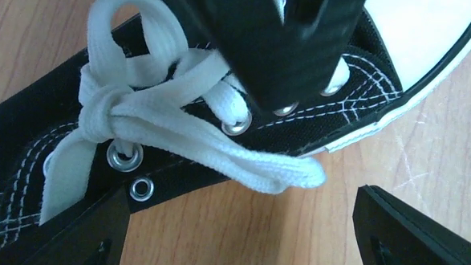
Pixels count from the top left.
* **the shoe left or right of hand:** Left
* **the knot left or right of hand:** Left
